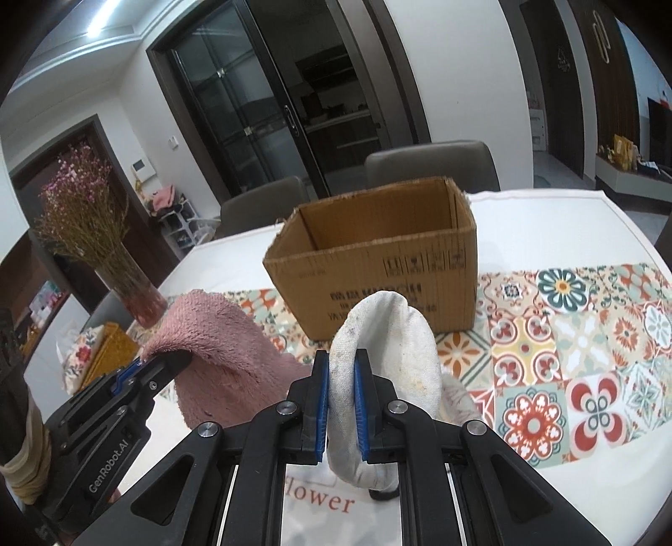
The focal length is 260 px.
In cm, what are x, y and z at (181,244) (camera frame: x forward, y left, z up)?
(190.5, 136.6, 38.5)

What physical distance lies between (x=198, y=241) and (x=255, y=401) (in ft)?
6.659

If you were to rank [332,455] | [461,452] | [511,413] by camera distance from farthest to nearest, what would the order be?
1. [511,413]
2. [332,455]
3. [461,452]

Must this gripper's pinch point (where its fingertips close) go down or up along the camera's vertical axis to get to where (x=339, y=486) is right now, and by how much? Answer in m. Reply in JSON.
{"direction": "down", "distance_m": 0.171}

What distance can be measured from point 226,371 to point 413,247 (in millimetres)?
186

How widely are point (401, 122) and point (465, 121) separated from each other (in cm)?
40.5

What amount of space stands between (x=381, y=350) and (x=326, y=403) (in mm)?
51

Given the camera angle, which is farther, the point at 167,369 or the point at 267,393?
the point at 267,393

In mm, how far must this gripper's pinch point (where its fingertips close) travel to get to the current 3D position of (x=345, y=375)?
23

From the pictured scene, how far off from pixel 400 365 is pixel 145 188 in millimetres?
2405

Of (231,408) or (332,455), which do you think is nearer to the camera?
(332,455)

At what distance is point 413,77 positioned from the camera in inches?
36.31

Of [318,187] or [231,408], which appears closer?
[231,408]

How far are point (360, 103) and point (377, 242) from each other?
3.569m

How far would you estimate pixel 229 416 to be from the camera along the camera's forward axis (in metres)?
0.154

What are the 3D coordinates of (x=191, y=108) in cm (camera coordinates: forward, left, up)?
(130.8, 108.0, 131.7)

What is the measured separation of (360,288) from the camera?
28.0 cm

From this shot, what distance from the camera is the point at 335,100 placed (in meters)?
2.897

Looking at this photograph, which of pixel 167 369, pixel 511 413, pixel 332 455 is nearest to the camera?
pixel 332 455

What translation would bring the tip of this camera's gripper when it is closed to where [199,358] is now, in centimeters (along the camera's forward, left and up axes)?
(1.4, 9.0, -0.8)

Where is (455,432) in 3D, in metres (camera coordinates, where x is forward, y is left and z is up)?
(0.068, -0.037, -0.046)

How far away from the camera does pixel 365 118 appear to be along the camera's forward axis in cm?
273.2

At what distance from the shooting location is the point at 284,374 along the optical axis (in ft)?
0.560

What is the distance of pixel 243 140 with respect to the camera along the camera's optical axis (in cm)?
149.6

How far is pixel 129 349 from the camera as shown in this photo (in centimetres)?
51.7

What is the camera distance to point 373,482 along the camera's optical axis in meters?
0.107

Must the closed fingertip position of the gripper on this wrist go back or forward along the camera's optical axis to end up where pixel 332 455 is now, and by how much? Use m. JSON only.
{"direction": "back", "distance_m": 0.030}
